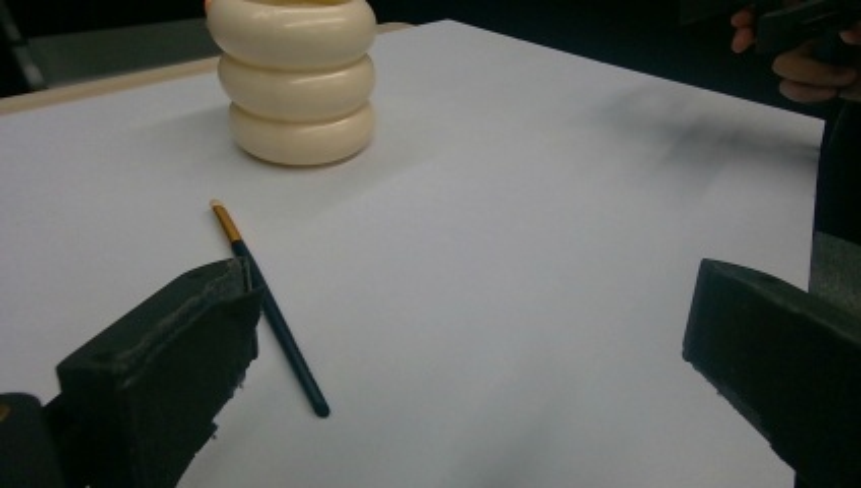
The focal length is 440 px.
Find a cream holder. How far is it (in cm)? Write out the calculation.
Position in the image: (295, 66)
Edges: (222, 82), (372, 82)
Apparent size = 372 − 222 = 150 px
Real size ≈ 9.4 cm
Depth = focal length × real size / apparent size = 440 × 9.4 / 150 = 27.6 cm
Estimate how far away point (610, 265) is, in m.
0.259
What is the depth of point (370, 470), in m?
0.158
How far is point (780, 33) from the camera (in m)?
0.281
